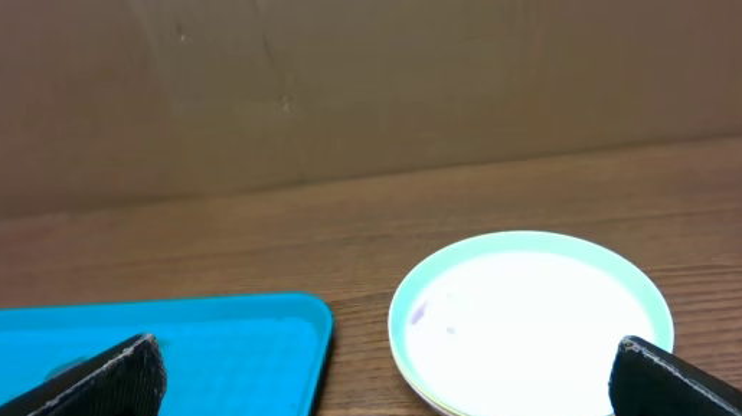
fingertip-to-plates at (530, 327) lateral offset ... 0.103 m right
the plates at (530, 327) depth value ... 0.334 m
